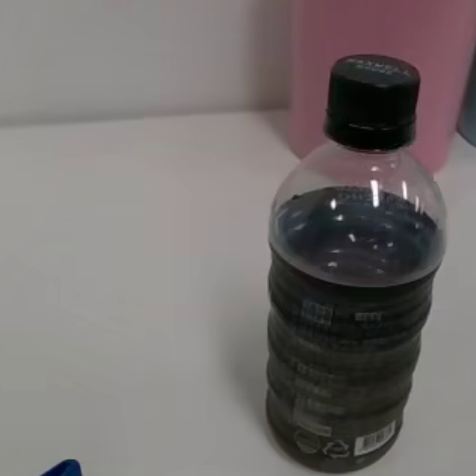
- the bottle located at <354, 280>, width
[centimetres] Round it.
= 6
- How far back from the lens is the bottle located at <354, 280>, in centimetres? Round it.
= 21
